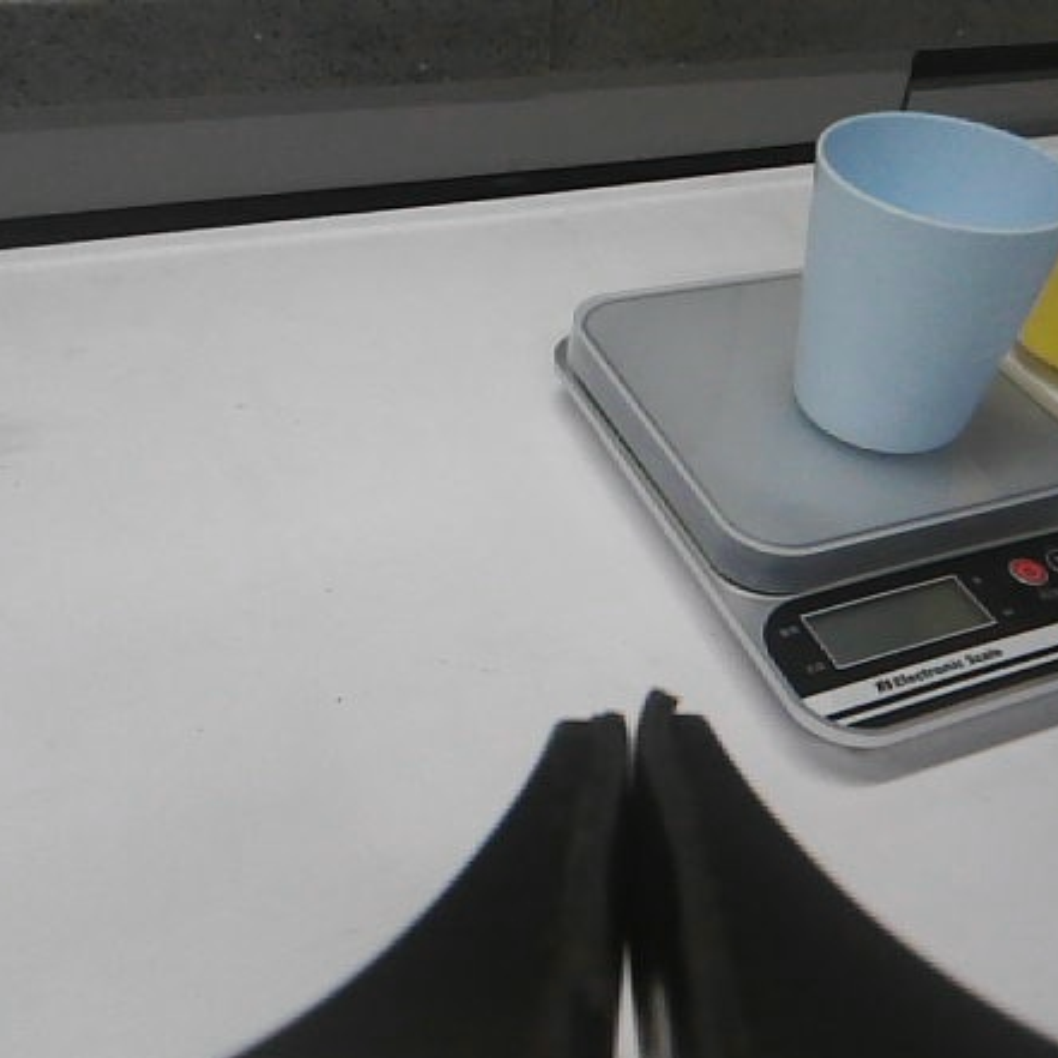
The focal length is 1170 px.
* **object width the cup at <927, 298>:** 6.5 cm
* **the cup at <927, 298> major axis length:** 10.1 cm
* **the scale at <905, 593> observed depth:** 34.6 cm
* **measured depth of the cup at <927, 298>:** 32.2 cm
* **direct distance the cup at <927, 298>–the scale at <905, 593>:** 8.6 cm
